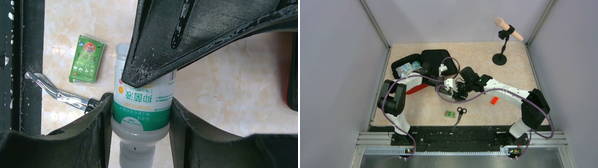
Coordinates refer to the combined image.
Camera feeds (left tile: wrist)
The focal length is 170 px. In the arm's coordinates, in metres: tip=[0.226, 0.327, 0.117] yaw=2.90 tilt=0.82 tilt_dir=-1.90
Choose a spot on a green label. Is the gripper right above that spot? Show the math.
Green label: pixel (142, 106)
Spot straight below the gripper: (141, 99)
Error right in the image ≈ -0.003 m
Error up in the image ≈ 0.004 m
Image right, in the arm's axes = (cos(yaw), sin(yaw)) = (cos(2.90), sin(2.90)) = (-0.971, 0.239)
Image up, in the arm's axes = (-sin(yaw), cos(yaw)) = (-0.239, -0.971)
Move = error right × image right + error up × image up = -0.003 × (-0.971, 0.239) + 0.004 × (-0.239, -0.971) = (0.002, -0.005) m
Goal = tip + move = (0.226, 0.327) + (0.002, -0.005) = (0.228, 0.322) m
Distance to move = √(0.002² + (-0.005)²) = 0.005 m
Lined up (within 0.02 m)? 0.005 < 0.02, so yes
